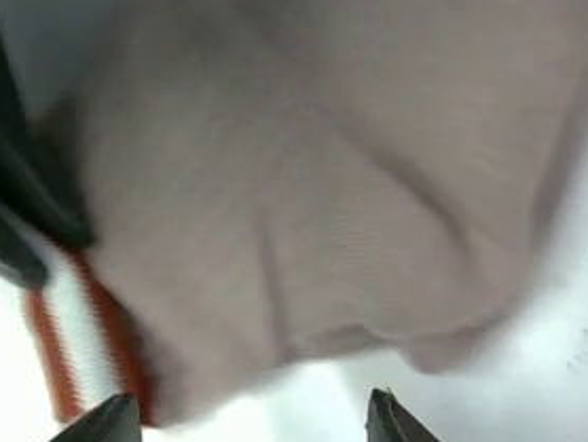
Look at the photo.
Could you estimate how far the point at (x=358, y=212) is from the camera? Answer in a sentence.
From the lens, the point at (x=358, y=212) is about 17.2cm away.
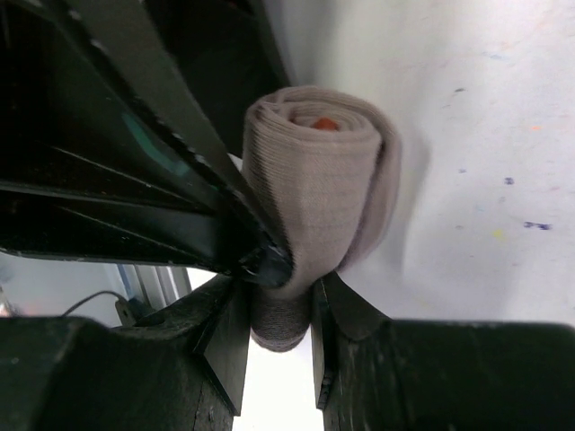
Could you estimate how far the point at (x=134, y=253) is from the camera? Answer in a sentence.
From the lens, the point at (x=134, y=253) is about 9.4cm away.
